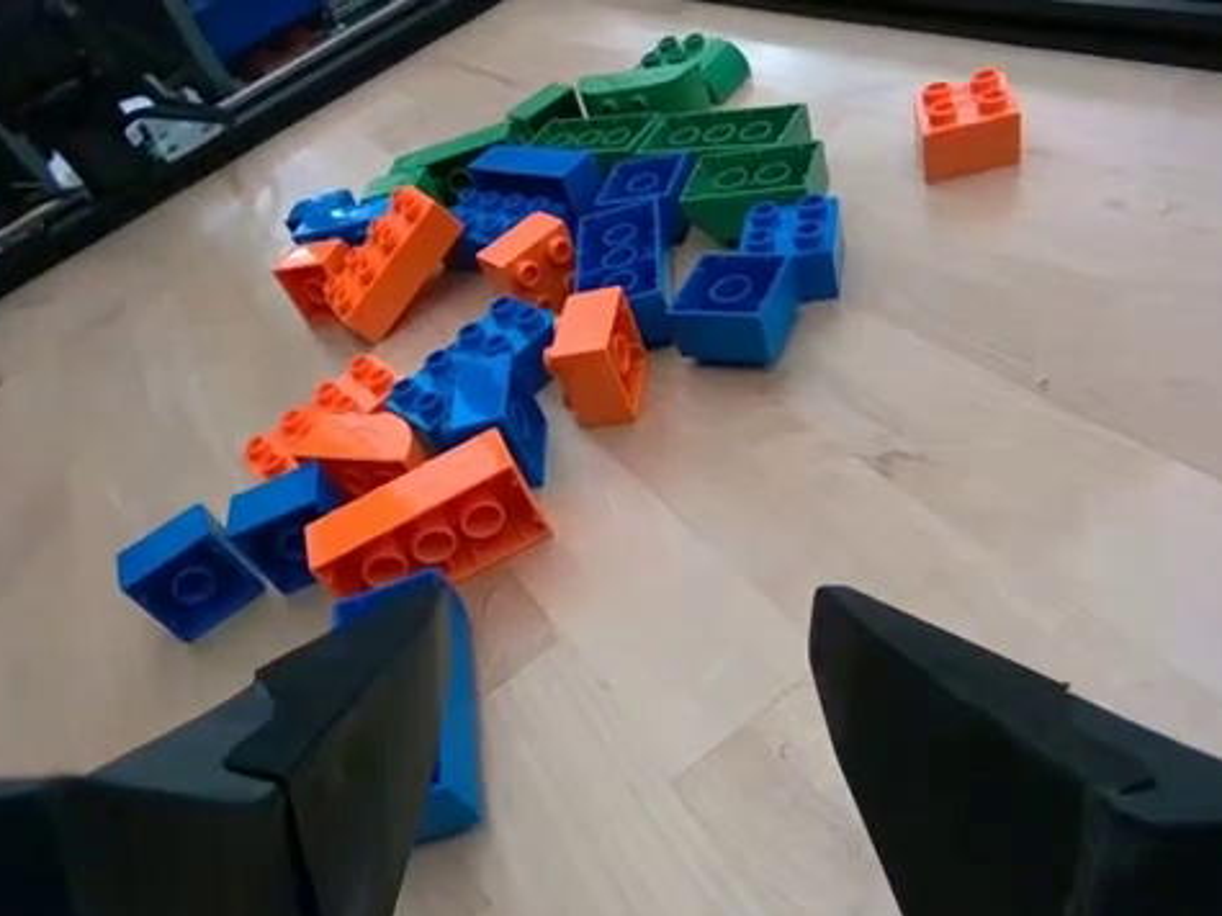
Which of the orange block at column 451, row 515 or the blue block at column 189, row 580 would come nearer the other if slid leftward in the camera's view? -> the orange block
Would it be false to say the orange block at column 451, row 515 is to the right of the blue block at column 189, row 580 from the camera's view? -> no
